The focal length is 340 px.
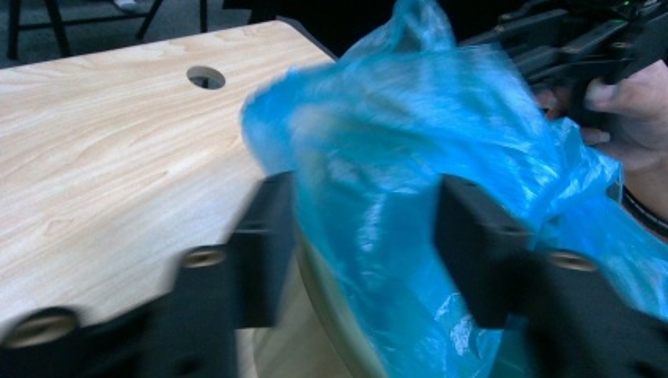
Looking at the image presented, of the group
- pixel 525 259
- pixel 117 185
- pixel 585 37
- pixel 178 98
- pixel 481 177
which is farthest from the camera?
pixel 178 98

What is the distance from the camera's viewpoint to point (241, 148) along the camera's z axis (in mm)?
408

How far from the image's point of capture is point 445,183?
0.10 meters

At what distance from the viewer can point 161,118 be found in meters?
0.39

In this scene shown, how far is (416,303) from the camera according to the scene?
11.7 cm

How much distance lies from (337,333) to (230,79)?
0.45 meters

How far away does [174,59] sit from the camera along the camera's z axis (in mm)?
459

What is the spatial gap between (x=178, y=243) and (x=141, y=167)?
9.4 centimetres

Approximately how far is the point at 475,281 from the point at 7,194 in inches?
14.20

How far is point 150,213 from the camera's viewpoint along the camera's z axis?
12.45 inches

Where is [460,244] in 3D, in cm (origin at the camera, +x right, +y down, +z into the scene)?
(3.2, 1.4, 8.7)

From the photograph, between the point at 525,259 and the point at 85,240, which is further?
the point at 85,240

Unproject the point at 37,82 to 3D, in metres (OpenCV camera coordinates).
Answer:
(-0.309, -0.111, 0.353)

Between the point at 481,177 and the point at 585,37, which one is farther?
the point at 585,37

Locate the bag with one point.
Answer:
(410, 142)

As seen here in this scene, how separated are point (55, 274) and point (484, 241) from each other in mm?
310

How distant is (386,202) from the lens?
126 mm

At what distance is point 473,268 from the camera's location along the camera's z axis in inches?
3.20
